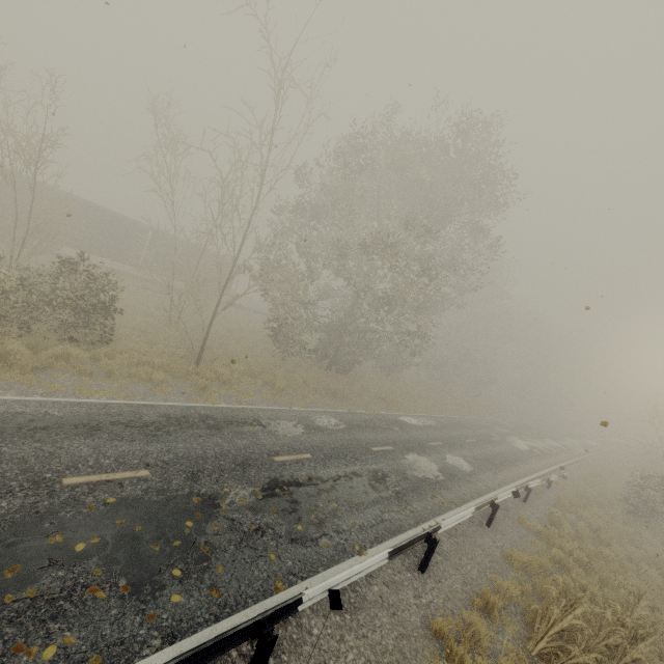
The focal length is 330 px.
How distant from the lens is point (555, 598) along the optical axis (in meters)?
7.03

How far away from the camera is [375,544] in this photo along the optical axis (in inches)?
322

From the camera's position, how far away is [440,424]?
22578mm

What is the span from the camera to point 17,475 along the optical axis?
6.00 metres

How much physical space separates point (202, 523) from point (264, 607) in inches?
77.1

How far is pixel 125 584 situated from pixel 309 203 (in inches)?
793

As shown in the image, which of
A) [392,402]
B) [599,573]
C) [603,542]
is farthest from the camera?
[392,402]

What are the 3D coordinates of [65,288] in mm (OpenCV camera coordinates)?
(-9500, -1537, 11852)

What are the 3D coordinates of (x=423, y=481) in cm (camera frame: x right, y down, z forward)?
(349, 570, 1262)

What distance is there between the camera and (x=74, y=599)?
455 cm

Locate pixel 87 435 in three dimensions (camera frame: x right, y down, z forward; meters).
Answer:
(-5.76, 2.43, 7.82)

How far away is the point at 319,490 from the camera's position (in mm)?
9312

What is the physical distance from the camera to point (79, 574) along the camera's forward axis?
4863 mm

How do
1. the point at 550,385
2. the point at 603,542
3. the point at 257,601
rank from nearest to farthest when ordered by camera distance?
the point at 257,601
the point at 603,542
the point at 550,385

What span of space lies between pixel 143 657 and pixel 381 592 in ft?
15.0

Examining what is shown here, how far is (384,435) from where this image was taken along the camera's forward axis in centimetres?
1595

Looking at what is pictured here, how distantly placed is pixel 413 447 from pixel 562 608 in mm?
8984

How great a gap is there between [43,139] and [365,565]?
17.2 metres

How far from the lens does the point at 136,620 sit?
4.61 meters

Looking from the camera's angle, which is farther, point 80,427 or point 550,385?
point 550,385

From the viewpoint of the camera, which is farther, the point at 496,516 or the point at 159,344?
the point at 159,344

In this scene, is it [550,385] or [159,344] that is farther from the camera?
[550,385]
